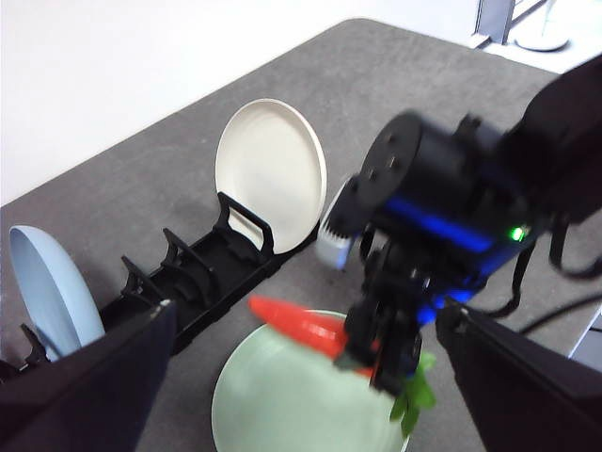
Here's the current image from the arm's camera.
Q1. Point to the plate rack, then give the depth in inches.
A1. (198, 283), 21.1 inches

